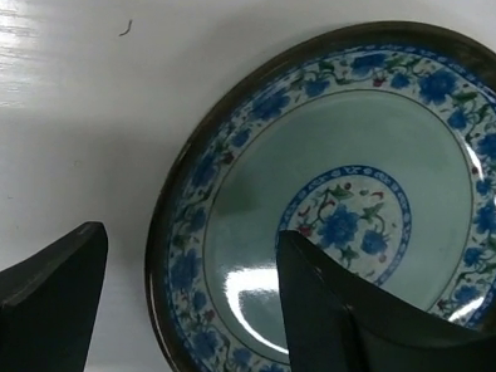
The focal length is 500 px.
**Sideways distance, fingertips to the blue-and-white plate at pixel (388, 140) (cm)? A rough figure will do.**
7 cm right

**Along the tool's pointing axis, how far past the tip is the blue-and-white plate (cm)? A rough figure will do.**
4 cm

